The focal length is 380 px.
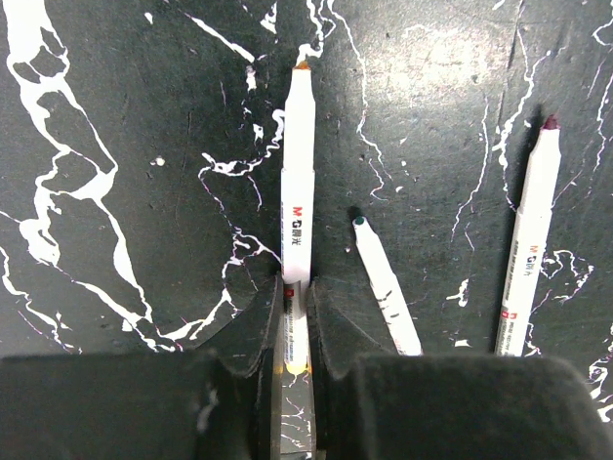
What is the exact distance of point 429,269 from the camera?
0.482ft

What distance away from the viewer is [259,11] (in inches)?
3.63

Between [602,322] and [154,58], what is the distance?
0.675ft

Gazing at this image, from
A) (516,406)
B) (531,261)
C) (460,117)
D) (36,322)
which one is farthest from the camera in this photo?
(36,322)

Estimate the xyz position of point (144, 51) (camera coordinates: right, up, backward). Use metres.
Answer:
(-0.041, 0.046, -0.096)

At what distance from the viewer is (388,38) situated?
97 mm

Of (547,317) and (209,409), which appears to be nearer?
(209,409)

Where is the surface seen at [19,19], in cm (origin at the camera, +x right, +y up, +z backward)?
(-7.0, 5.1, -9.1)

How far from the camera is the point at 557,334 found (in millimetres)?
175

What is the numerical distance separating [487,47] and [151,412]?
11.0cm

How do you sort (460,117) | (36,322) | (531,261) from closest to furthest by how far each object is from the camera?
1. (460,117)
2. (531,261)
3. (36,322)

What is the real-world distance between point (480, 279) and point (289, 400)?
0.359ft

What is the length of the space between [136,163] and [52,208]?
36mm

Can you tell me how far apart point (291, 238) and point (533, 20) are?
89 millimetres

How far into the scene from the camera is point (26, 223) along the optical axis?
5.00 inches

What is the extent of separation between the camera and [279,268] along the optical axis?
0.472 ft

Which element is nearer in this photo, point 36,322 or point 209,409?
point 209,409

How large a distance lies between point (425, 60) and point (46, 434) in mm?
107

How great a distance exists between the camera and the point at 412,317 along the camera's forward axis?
16.4 centimetres

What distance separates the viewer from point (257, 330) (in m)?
0.088

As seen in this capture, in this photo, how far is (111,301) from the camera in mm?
151

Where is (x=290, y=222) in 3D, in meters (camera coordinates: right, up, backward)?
(-0.005, 0.003, -0.123)
